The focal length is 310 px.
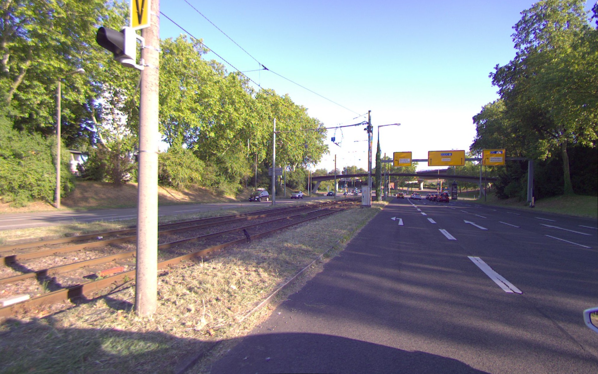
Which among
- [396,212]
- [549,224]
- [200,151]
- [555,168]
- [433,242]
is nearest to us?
[433,242]

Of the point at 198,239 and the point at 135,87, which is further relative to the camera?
the point at 198,239

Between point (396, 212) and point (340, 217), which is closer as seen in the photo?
point (340, 217)

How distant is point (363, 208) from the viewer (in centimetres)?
2187

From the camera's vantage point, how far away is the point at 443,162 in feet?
135

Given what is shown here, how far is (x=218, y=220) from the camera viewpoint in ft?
47.5

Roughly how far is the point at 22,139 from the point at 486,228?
31280mm

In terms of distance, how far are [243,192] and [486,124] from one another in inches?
1721

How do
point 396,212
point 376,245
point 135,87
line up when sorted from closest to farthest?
point 135,87 < point 376,245 < point 396,212

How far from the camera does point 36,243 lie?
850 cm

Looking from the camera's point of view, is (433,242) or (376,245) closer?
(376,245)

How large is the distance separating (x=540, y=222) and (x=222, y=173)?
140ft

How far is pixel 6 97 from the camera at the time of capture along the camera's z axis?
22807 millimetres

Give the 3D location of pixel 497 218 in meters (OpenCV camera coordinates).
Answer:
(11.88, 1.67, 18.53)

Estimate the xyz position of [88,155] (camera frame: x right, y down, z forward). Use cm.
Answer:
(-2482, -381, 3574)

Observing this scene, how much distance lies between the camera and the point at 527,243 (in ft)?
31.2

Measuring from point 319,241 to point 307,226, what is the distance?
3392mm

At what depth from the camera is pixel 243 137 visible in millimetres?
58620

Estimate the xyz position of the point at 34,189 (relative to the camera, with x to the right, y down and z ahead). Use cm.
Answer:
(-1961, 6, 2254)

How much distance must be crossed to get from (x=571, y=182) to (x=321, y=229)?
4075 cm

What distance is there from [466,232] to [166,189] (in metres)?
36.6

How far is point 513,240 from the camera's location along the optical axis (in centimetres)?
993

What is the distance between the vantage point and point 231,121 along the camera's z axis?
40.9 m
